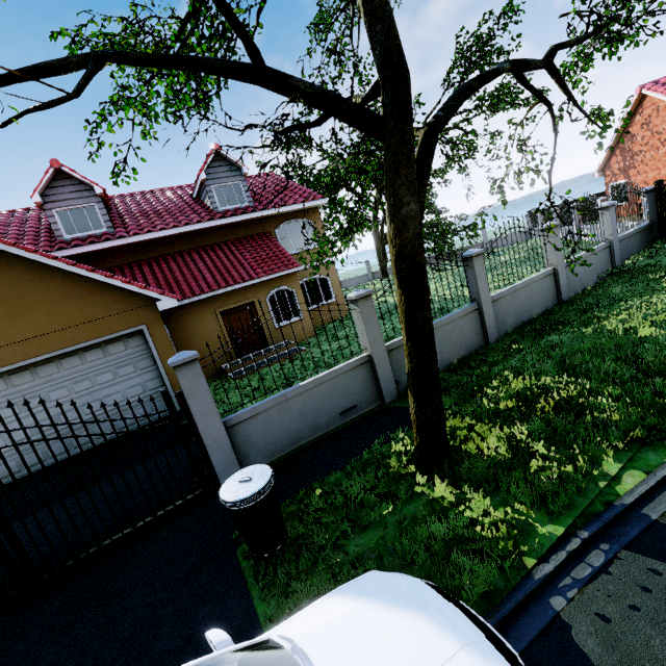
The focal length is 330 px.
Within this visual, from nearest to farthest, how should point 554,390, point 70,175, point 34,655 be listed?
point 34,655
point 554,390
point 70,175

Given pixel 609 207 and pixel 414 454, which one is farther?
pixel 609 207

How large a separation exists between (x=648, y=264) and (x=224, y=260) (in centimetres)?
1609

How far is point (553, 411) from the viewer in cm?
516

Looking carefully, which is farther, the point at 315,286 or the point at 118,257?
the point at 315,286

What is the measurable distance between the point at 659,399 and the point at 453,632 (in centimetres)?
490

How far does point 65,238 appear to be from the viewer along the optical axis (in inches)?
501

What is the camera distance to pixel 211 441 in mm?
5688

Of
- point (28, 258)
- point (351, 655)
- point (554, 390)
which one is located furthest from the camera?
point (28, 258)

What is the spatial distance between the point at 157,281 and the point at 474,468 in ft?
42.8

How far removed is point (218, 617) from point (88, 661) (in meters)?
1.40

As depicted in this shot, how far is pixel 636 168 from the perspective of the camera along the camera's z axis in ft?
60.3

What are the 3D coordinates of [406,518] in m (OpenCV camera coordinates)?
(0.92, 2.34, 4.19)

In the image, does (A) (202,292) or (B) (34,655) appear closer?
(B) (34,655)

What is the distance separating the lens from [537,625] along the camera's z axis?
2.81 metres

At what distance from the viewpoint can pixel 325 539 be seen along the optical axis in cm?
409

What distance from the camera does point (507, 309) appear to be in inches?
374

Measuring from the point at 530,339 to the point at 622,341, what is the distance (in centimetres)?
196

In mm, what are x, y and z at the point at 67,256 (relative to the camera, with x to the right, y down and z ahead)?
(-9974, -2869, 12492)

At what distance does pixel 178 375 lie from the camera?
5398mm

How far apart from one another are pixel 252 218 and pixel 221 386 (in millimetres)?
8215

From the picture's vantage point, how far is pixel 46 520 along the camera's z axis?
21.0 feet

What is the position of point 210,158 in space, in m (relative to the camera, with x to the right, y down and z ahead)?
(-5.41, -7.72, 14.74)
